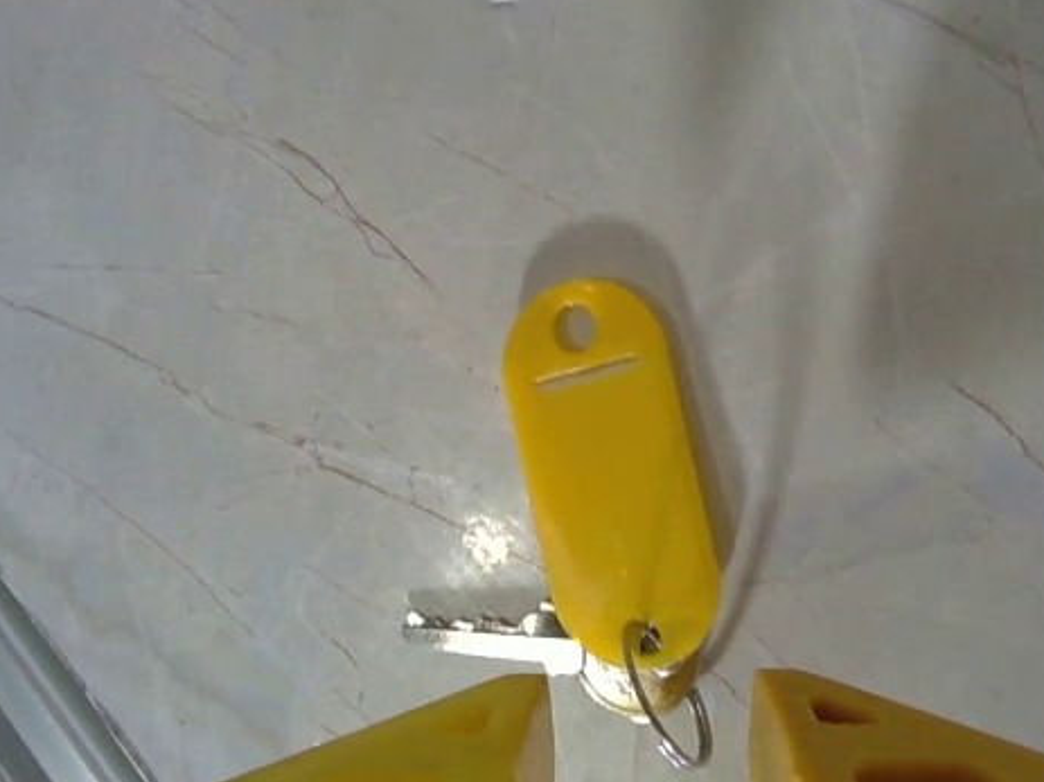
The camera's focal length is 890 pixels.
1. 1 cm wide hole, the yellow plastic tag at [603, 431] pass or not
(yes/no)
No
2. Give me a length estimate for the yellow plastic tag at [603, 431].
4.8 cm
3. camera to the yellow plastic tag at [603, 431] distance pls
10.8 cm
